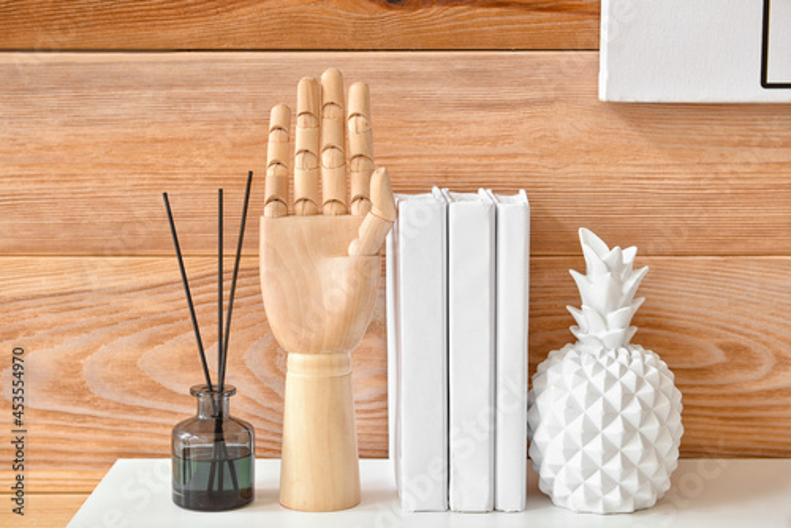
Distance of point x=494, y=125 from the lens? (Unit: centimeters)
About 102.9 centimeters from the camera.
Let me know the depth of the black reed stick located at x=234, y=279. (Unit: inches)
That's 37.0 inches.
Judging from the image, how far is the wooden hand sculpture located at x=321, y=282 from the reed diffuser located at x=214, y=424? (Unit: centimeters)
Straight line: 12.2 centimeters.
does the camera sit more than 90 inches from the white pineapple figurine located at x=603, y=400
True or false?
false
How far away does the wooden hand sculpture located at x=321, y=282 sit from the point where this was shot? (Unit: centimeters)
About 91.9 centimeters.
